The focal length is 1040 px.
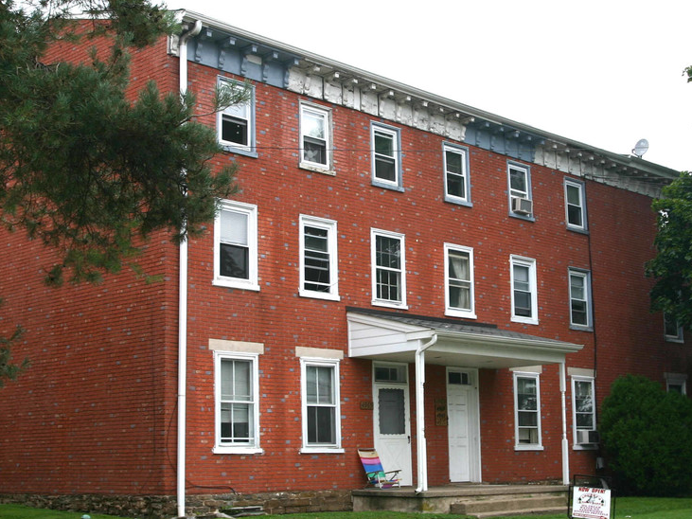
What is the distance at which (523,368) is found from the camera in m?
26.0

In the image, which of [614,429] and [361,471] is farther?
[614,429]

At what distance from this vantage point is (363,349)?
71.9ft

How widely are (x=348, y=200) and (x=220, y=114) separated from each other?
12.6 ft

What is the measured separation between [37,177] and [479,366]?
1465 centimetres

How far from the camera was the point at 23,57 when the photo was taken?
1126 cm

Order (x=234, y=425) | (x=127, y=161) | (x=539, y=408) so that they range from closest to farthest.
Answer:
(x=127, y=161) → (x=234, y=425) → (x=539, y=408)

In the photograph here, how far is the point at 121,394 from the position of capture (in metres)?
20.1

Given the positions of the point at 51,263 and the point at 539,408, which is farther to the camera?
the point at 539,408

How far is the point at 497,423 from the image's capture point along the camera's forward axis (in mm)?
25007

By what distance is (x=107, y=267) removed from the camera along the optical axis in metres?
13.5

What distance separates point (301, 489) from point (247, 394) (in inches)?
87.4

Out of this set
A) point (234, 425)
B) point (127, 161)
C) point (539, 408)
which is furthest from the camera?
point (539, 408)

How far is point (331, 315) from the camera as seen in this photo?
72.1 feet

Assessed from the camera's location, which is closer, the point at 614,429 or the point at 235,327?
the point at 235,327

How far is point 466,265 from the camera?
25.3m

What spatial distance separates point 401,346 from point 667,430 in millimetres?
8974

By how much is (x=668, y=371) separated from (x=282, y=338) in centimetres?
1459

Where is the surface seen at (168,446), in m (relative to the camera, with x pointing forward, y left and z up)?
(18.92, 3.20, -3.37)

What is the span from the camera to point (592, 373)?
92.3 feet

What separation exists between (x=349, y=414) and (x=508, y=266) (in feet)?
22.0

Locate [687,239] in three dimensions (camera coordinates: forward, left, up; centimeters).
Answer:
(2711, -902, 54)

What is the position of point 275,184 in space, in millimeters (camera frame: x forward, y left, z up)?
(21431, 1434, 1546)
